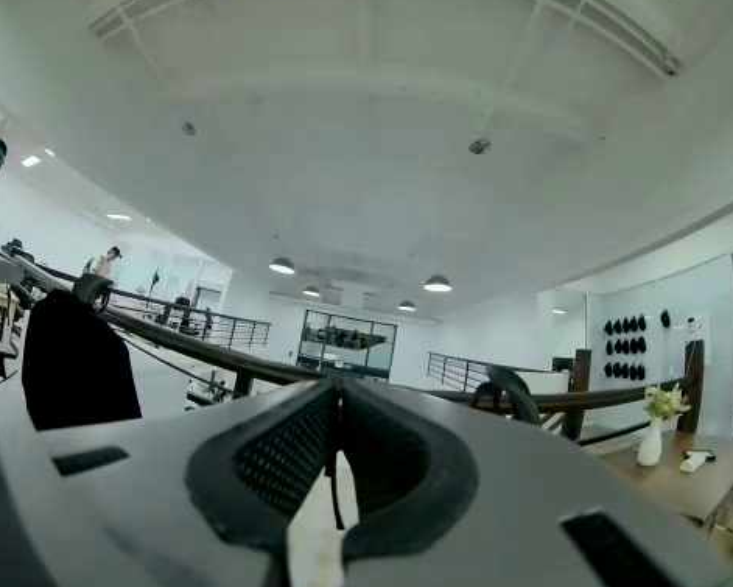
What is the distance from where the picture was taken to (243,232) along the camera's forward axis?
172.78 inches

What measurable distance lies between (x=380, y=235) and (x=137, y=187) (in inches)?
161.26

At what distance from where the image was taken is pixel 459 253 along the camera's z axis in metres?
4.622

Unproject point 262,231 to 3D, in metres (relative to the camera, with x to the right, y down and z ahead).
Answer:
(-2.228, -1.307, 4.608)

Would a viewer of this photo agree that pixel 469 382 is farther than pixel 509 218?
Yes

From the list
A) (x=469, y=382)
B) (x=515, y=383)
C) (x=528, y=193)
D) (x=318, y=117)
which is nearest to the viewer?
(x=515, y=383)

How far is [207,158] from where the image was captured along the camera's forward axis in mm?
2535

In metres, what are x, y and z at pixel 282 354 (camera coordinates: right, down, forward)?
(-2.611, 1.955, 7.105)

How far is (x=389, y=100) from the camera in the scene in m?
1.997

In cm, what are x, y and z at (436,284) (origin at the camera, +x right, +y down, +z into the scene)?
(120.5, -14.7, 400.1)

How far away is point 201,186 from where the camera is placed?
284.9 cm

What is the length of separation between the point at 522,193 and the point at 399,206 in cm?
186.7

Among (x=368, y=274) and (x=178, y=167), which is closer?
(x=178, y=167)

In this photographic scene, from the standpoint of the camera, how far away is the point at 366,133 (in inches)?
95.71

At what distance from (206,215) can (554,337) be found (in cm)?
607.7

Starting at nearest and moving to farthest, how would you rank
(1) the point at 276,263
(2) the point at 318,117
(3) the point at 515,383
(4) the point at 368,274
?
1. (3) the point at 515,383
2. (2) the point at 318,117
3. (1) the point at 276,263
4. (4) the point at 368,274

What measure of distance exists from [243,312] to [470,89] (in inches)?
257.61

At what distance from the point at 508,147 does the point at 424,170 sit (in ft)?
3.607

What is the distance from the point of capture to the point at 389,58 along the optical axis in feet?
5.089

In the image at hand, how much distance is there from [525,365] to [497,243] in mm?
2089

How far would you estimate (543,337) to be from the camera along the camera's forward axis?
123.69 inches

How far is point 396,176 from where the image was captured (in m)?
3.054
